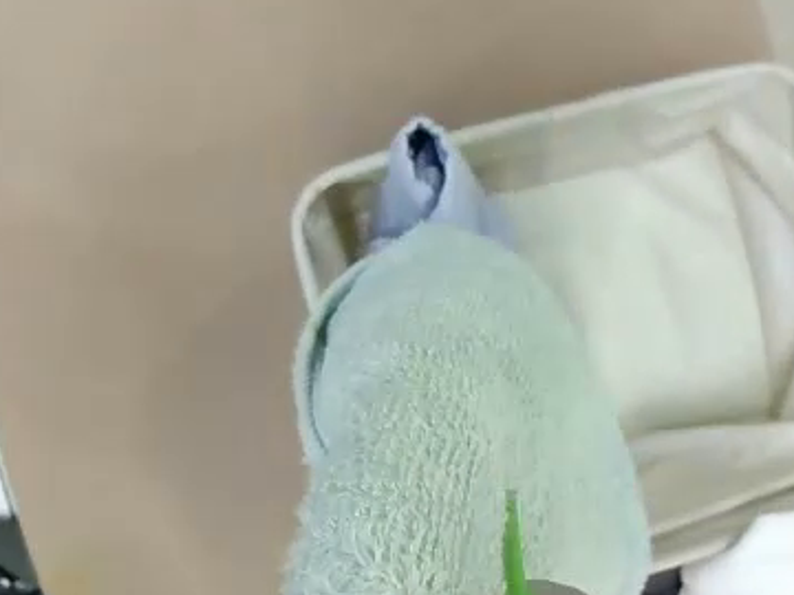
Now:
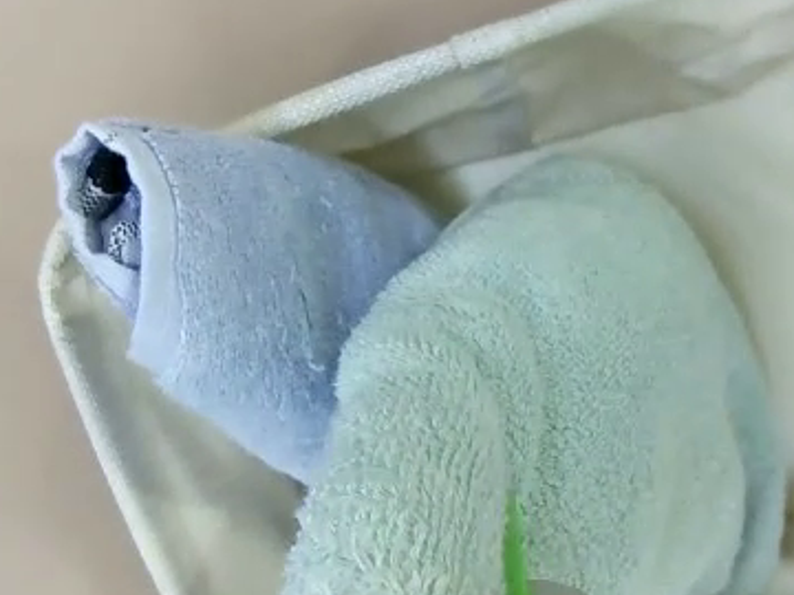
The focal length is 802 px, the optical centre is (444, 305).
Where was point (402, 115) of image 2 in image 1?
[504, 148]
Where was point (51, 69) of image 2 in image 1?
[190, 96]
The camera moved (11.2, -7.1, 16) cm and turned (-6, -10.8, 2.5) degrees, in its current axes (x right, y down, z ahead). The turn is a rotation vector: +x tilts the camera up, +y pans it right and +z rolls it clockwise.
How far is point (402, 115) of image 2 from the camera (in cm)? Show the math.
In image 1: (504, 148)
Lens distortion: small
Without the rotation = (504, 148) rotated by (6, 10.8, -2.5) degrees = (655, 46)
Parallax in x = 655 − 402 = 253 px
Pixels from centre = 655 − 444 = 211 px
Depth = (focal length × move right − pixels from centre × move ahead) ÷ parallax = (802 × 11.2 − 211 × 16) ÷ 253 = (8982.4 − 3376) ÷ 253 = 5606.4 ÷ 253 = 22.2 cm
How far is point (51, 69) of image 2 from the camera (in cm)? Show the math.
In image 1: (190, 96)
Lens distortion: too large to triangulate
Depth by eye ≈ 35.0 cm
